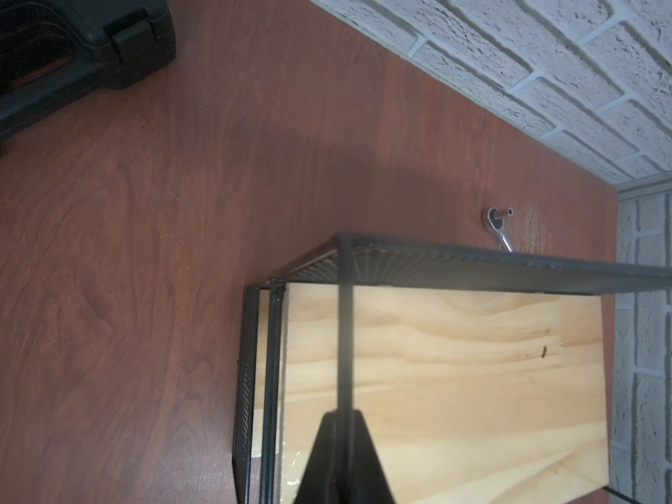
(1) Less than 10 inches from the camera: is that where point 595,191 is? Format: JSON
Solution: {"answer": false}
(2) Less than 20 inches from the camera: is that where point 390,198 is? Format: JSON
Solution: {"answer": true}
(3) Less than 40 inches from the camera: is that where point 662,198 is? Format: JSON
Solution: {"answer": true}
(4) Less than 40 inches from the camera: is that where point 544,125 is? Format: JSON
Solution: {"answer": true}
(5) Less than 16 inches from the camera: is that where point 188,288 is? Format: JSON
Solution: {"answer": true}
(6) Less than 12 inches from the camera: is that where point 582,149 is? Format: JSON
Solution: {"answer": false}
